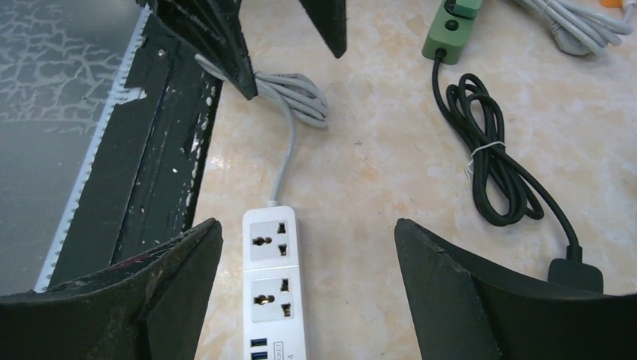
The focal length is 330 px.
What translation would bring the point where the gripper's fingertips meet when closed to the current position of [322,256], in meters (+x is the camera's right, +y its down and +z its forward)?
(0.008, 0.050, 0.158)

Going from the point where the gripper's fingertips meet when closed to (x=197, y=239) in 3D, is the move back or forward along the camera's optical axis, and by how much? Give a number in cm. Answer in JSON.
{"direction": "back", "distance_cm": 3.0}

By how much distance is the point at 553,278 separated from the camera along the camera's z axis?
26.3 cm

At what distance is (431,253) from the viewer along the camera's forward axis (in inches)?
4.11

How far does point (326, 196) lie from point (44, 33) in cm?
45.0

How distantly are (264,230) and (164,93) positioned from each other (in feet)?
0.745

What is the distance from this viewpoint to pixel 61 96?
0.389 meters

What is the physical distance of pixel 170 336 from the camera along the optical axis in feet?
0.316

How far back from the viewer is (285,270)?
273 mm

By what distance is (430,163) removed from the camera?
0.343 m

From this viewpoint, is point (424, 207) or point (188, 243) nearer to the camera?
point (188, 243)

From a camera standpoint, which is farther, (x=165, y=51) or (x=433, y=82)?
(x=165, y=51)

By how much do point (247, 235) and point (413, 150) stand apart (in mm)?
194

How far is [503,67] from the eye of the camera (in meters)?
0.392

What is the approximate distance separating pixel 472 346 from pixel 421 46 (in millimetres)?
404

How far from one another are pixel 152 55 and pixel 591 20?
52.7cm

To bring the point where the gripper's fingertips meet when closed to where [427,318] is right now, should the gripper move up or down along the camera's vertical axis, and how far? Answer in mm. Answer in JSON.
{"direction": "down", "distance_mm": 26}

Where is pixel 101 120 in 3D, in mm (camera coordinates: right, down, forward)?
(-253, -72, 374)

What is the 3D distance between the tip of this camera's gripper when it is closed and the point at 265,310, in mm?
145

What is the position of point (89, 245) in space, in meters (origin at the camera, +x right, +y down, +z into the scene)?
(-0.224, 0.062, 0.314)

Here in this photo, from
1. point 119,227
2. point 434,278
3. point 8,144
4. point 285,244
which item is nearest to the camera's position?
point 434,278

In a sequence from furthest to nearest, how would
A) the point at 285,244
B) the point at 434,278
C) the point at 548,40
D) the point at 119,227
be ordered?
the point at 548,40
the point at 119,227
the point at 285,244
the point at 434,278

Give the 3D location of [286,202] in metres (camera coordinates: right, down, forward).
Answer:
(-0.033, 0.020, 0.331)

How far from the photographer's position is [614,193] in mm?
322

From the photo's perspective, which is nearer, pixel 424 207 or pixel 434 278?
pixel 434 278

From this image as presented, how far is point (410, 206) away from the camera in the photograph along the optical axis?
1.063ft

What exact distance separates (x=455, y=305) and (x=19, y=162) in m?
0.458
